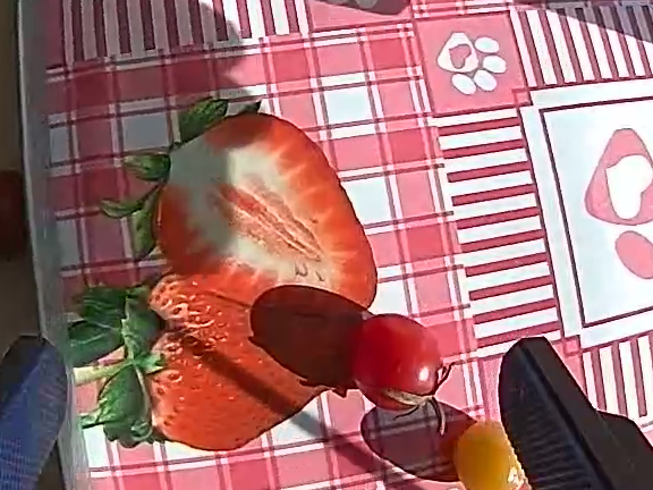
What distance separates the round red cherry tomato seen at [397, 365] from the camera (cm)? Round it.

~16 cm

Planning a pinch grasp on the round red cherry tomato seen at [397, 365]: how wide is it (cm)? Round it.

~2 cm

